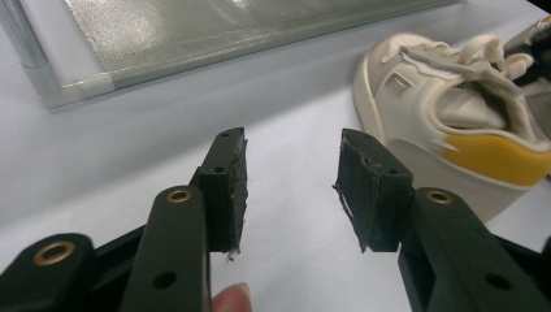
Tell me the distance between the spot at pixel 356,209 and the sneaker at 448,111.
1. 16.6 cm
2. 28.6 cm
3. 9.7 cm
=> 3
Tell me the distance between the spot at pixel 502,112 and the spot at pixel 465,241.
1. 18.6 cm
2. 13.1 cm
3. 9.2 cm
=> 2
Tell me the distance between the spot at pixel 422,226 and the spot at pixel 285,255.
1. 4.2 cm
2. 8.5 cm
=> 2
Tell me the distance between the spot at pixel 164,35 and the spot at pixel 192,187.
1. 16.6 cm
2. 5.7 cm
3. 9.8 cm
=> 1
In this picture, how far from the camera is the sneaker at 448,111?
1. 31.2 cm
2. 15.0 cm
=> 2
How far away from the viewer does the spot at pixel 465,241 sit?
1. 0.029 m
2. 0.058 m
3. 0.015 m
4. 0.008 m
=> 2
